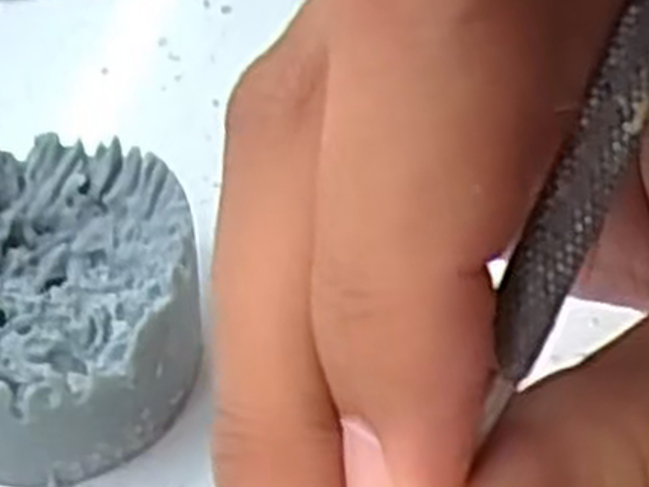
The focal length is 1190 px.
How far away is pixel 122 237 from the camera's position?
19.6 centimetres

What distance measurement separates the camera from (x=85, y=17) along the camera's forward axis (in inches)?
10.37

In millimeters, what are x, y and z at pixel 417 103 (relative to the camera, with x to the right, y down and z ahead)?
(7, -10, 84)

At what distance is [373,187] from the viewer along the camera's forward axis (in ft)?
0.283

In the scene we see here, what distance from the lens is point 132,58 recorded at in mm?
253

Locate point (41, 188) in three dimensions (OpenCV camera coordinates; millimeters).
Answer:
(-48, -9, 199)

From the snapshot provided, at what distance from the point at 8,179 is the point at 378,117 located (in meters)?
0.126

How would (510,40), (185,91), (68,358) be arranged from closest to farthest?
(510,40)
(68,358)
(185,91)

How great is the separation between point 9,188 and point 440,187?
12.9 cm

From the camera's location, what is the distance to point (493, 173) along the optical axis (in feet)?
0.278

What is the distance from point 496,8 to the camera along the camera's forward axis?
82mm

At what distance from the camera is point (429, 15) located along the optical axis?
83 mm

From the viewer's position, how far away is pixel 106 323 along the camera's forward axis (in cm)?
19.2

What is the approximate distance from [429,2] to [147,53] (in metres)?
0.179

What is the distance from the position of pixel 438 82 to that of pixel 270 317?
0.025m

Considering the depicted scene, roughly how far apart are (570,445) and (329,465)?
0.019m

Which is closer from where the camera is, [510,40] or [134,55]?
[510,40]

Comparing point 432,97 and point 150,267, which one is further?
point 150,267

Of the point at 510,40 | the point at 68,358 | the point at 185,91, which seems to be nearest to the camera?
the point at 510,40

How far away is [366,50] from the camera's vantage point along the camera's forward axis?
86 millimetres

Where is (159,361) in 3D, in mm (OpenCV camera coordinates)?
(-25, 18, 178)

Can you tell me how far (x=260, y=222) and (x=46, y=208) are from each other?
0.108 m

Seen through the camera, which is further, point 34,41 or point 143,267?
point 34,41
